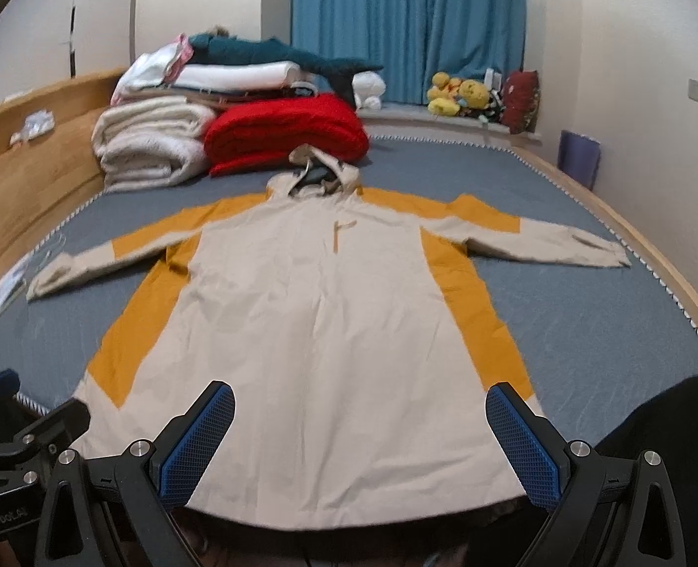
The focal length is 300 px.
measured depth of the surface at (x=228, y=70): 902 millimetres
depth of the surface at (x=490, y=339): 373 millimetres
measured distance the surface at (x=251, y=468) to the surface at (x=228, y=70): 1265 millimetres
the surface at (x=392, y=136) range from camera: 1445 millimetres
